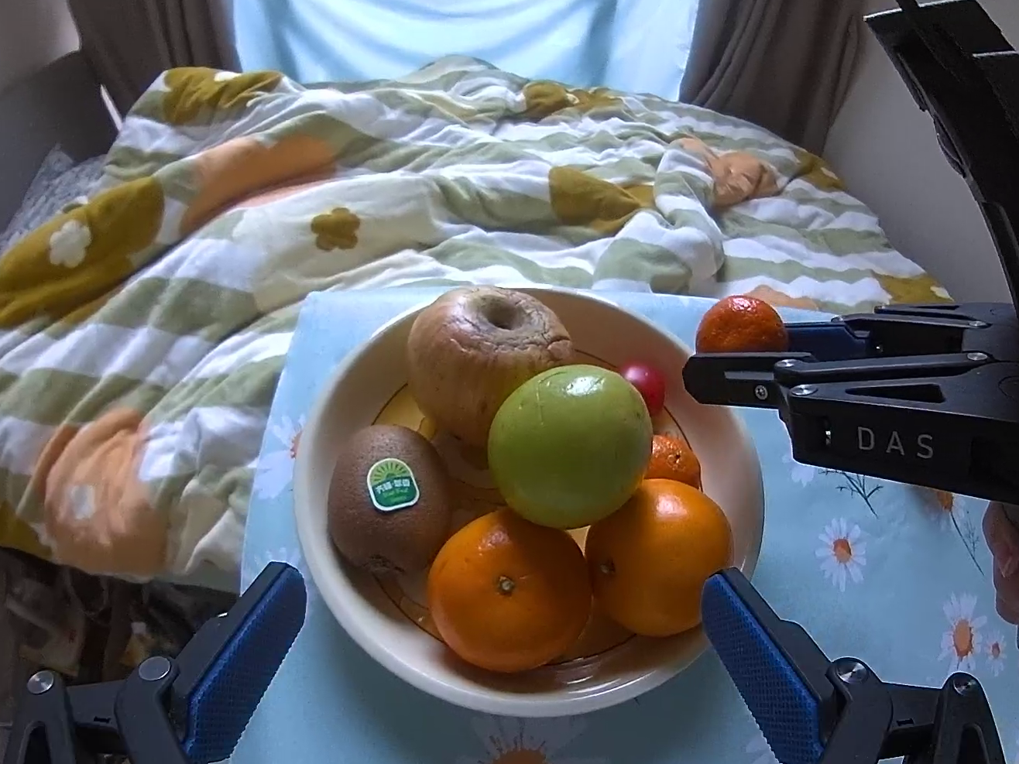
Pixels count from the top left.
A point one quarter of the way from the kiwi at (390, 501) toward the large green fruit at (571, 436) lies on which side of the kiwi at (390, 501), left or right?
Answer: Right.
Copying the photo's arrangement of the kiwi at (390, 501) and the large green fruit at (571, 436) onto a shelf, which side would the large green fruit at (571, 436) occupy, left or right?
Answer: Right.
